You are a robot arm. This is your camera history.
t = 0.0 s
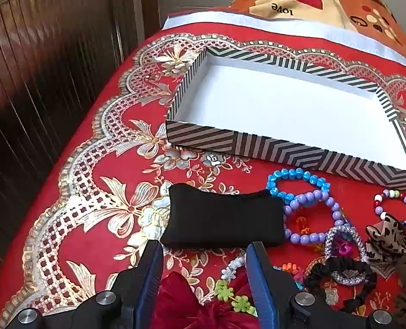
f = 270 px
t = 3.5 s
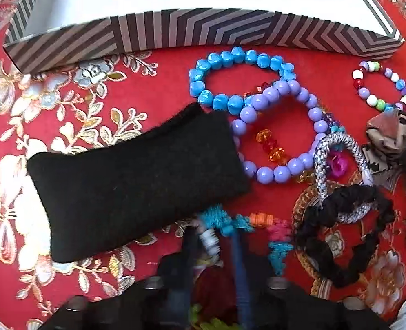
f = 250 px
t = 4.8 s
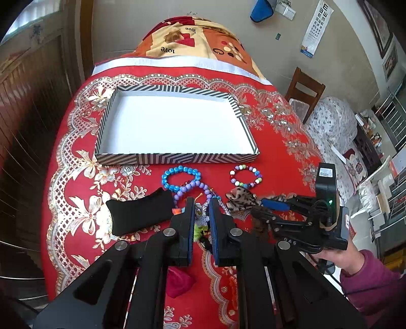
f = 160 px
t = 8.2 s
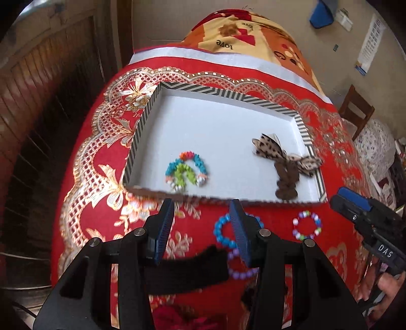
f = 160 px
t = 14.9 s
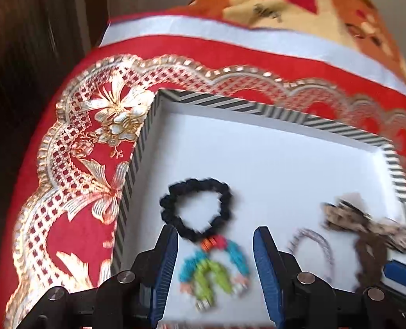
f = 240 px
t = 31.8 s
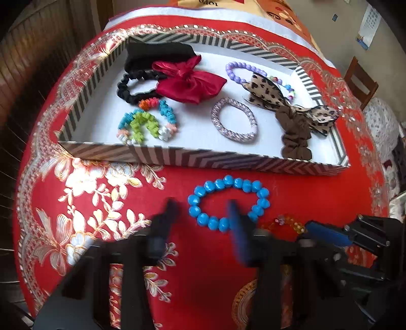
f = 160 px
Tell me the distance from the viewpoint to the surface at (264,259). 2.4 inches.
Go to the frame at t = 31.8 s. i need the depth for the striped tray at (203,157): 4.7 inches.
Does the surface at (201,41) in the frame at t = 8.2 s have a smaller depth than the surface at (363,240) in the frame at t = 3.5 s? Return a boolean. False
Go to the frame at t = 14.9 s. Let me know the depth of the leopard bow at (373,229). 8.3 inches.
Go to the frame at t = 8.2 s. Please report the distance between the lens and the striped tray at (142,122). 8.9 inches.
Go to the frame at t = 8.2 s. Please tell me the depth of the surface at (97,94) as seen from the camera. 17.0 inches.
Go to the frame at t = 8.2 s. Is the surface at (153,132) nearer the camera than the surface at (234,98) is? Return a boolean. True
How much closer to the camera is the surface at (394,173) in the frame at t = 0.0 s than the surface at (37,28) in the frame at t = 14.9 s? 2.6 inches.
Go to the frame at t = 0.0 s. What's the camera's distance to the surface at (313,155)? 10.9 inches.
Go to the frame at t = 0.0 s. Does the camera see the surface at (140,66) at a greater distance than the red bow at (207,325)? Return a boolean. True
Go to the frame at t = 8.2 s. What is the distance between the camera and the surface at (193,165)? 9.2 inches.
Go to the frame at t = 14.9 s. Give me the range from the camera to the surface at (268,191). 9.5 inches.
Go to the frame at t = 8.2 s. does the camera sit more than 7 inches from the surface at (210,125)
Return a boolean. True
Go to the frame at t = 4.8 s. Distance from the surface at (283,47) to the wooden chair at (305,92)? 17.4 inches.
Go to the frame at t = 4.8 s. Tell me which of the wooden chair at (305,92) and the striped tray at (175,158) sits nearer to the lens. The striped tray.
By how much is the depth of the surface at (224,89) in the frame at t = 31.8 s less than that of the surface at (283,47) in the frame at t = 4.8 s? 19.9 inches.
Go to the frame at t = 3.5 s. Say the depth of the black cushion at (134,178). 4.2 inches.
